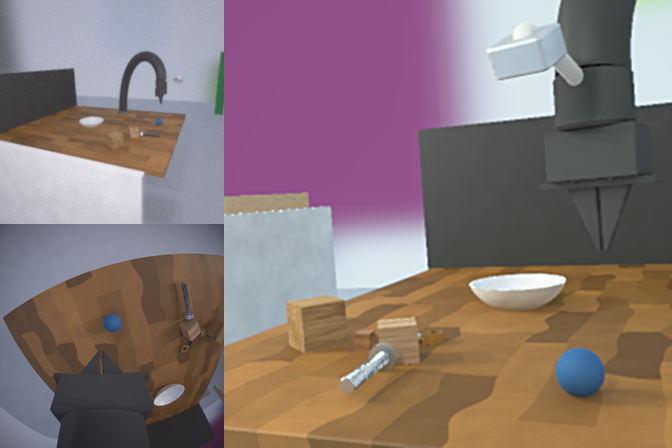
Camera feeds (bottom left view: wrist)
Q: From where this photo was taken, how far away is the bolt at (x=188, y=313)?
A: around 27.1 cm
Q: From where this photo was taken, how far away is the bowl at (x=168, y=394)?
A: around 46.8 cm
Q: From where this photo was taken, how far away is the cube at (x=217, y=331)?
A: around 27.9 cm
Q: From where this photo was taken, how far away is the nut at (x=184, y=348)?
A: around 34.3 cm
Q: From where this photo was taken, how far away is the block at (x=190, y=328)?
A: around 26.6 cm
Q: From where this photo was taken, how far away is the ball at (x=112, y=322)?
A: around 24.4 cm
